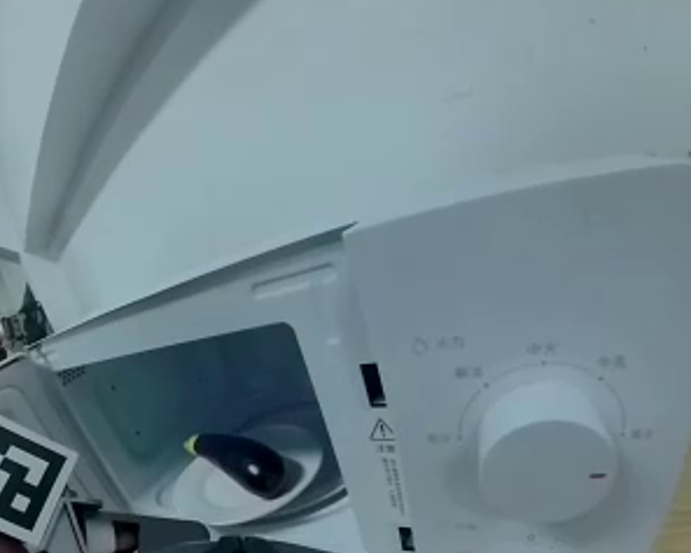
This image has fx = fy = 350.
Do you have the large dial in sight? yes
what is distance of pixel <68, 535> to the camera approximately 0.113m
